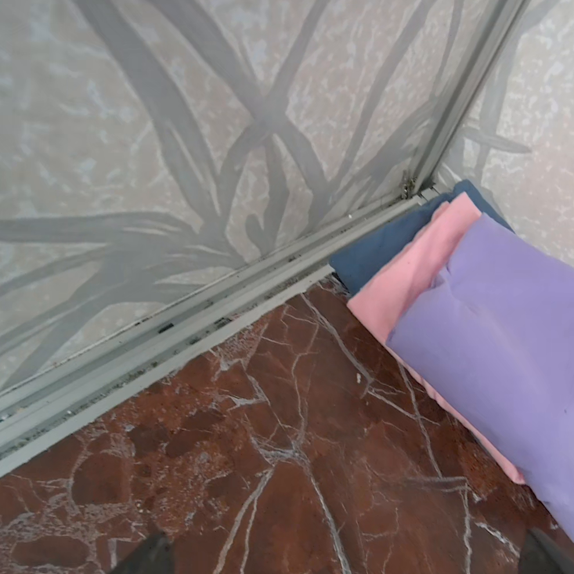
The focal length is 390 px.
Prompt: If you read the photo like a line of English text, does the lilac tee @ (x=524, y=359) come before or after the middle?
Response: After.

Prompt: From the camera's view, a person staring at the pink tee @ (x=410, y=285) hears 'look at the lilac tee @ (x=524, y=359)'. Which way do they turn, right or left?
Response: Right.

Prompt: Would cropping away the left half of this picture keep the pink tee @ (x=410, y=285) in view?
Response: Yes.

